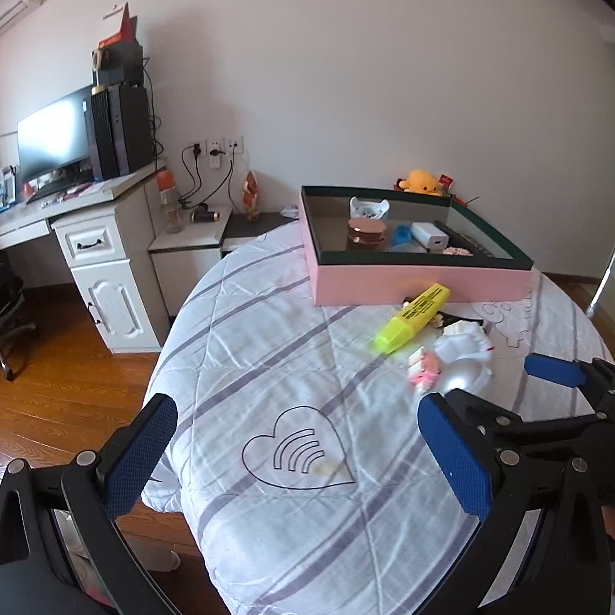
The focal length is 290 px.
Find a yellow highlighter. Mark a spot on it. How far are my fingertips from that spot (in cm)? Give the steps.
Where the fingertips would meet: pixel (294, 387), depth ≈ 13.1 cm
Yellow highlighter: pixel (410, 318), depth ≈ 24.8 cm
Ahead = object depth − fingertip depth = 24.8 − 13.1 = 11.7 cm
Right of the fingertips ≈ 10.4 cm
Down from the fingertips ≈ -2.8 cm
Straight-line distance = √(ahead² + right² + down²) = √(11.7² + 10.4² + (-2.8)²) = 15.9 cm
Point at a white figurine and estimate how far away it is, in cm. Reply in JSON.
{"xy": [463, 359], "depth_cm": 18.7}
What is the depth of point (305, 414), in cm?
19.3
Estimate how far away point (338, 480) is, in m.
0.154
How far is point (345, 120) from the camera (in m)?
1.115
